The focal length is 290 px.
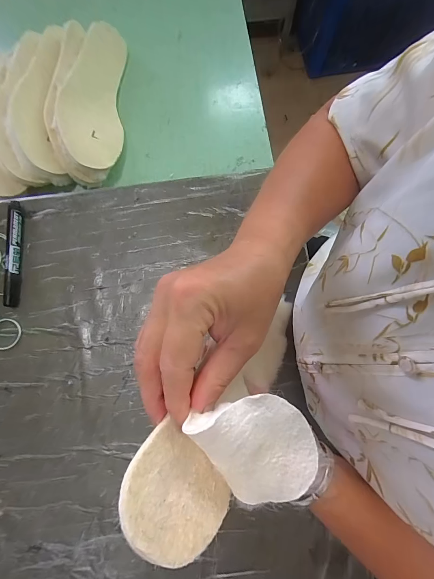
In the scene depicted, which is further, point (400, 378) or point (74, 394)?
point (74, 394)

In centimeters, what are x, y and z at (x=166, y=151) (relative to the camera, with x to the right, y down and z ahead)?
(-8.6, -23.3, 49.1)

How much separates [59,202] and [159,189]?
0.467ft

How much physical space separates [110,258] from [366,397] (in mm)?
342

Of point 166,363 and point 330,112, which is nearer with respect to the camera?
point 166,363

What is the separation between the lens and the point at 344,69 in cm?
140.6

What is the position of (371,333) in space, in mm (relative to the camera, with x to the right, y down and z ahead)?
(121, 34, 228)

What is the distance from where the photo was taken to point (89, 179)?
45.0cm

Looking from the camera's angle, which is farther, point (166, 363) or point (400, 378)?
point (400, 378)

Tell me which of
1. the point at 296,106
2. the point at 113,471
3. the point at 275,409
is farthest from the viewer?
the point at 296,106

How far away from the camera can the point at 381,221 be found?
0.212 metres

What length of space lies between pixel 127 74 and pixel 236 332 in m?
0.565

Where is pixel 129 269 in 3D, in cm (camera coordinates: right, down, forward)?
(-12.1, -2.8, 39.8)

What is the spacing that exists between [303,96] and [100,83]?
1431mm

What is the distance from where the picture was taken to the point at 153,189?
0.415m

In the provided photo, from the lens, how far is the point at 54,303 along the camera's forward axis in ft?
1.276

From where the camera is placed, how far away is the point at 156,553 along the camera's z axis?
5.72 inches

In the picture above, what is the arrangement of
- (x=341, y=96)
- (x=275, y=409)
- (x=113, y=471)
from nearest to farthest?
1. (x=275, y=409)
2. (x=341, y=96)
3. (x=113, y=471)

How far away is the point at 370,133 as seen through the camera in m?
0.237

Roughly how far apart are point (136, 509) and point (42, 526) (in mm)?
303

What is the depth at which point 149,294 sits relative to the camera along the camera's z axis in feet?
1.286

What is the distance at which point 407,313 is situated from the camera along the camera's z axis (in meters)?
0.205

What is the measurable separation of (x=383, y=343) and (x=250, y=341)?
0.376 feet
